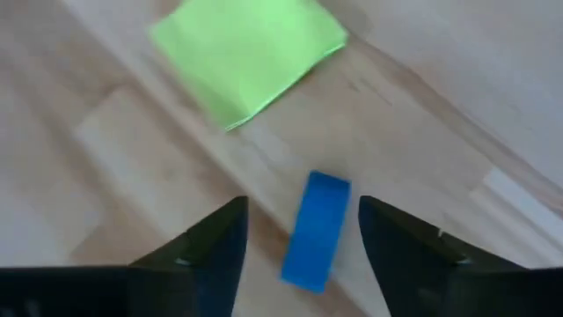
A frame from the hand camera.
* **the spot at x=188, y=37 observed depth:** 16.0 centimetres
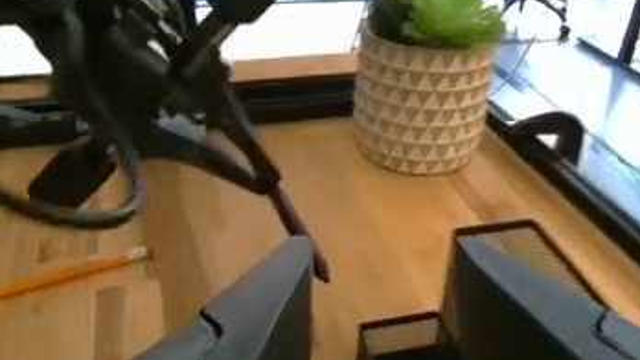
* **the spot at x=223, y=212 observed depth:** 50.3 centimetres
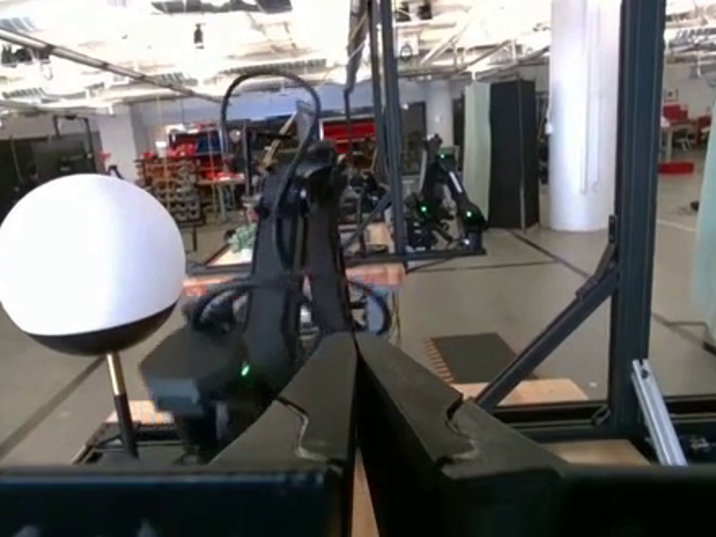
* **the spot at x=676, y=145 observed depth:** 498.0 centimetres
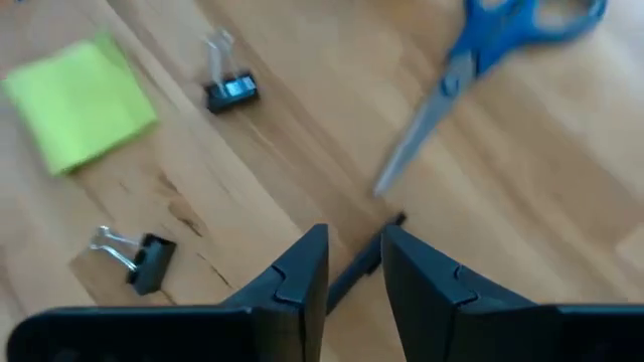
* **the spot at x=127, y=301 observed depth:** 20.6 centimetres
